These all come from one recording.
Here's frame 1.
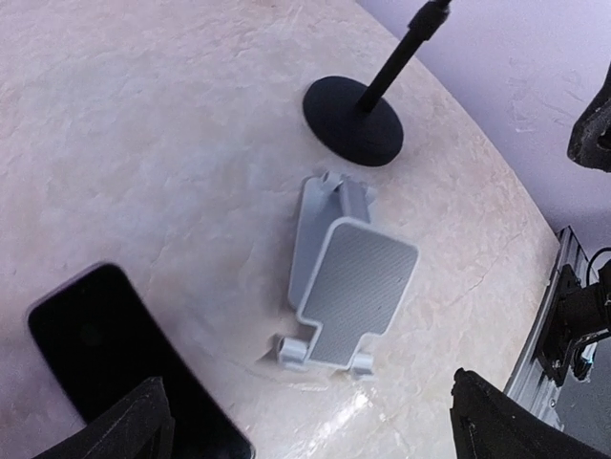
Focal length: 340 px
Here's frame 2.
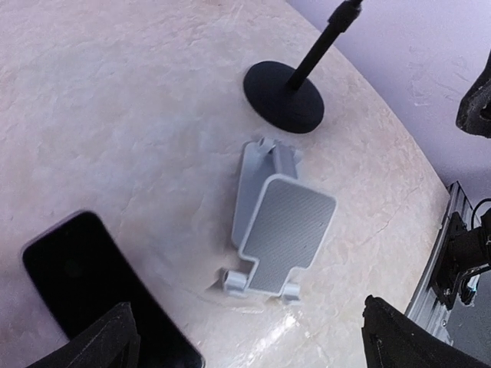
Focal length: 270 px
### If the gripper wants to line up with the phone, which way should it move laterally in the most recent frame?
left

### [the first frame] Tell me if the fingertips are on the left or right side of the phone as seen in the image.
right

